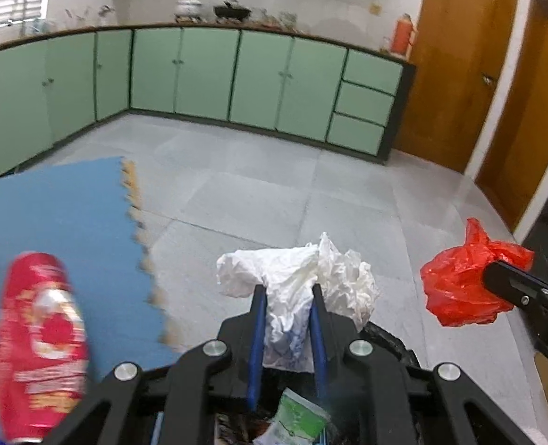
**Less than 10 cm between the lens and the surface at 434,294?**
no

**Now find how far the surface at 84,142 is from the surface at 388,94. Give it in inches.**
82.3

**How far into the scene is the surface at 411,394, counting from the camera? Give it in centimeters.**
5.9

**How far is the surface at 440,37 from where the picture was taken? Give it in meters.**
1.791

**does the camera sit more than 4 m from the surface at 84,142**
no

